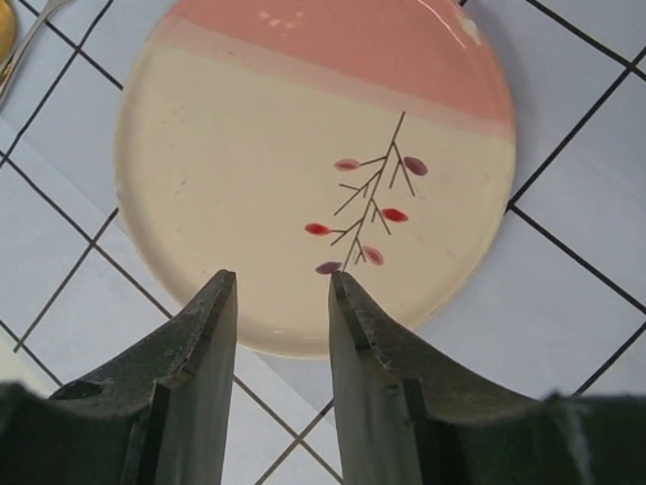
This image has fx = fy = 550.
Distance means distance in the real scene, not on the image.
1. Measure the straight-line distance from the point at (546, 125) to the point at (396, 385). Roughly is fine.
9 in
2. I want to know how far the point at (546, 125) is from the camera. Roughly is fine.
11 in
3. Tell me how far into the scene the point at (168, 231) sits, measured from the camera. Roughly is fine.
12 in
4. I'd like to know which is nearer the camera: the point at (396, 385) or the point at (491, 131).
the point at (396, 385)
5. The point at (367, 245) is how far from the camera? Roughly is fine.
11 in
